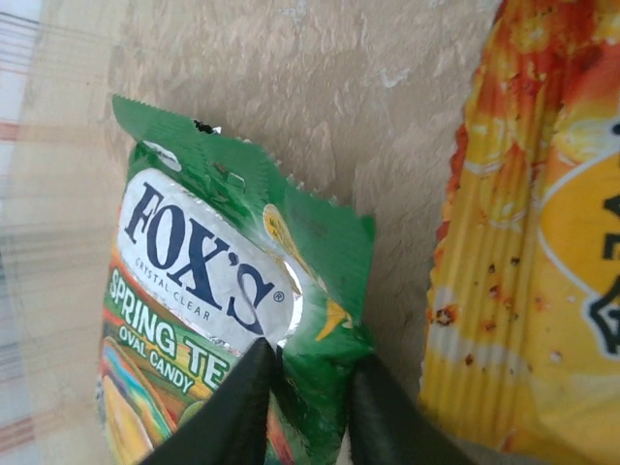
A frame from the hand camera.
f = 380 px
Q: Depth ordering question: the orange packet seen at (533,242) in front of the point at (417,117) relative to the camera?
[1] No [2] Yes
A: 2
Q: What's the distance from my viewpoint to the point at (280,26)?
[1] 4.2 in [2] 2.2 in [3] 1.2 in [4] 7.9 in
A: 1
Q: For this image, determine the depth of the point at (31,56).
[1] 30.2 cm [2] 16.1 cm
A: 1
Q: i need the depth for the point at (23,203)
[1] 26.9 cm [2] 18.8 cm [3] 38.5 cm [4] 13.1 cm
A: 3
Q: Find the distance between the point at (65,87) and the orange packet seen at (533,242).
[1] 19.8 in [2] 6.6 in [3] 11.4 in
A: 3
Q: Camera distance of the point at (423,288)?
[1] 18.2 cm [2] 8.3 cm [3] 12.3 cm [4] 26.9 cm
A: 2
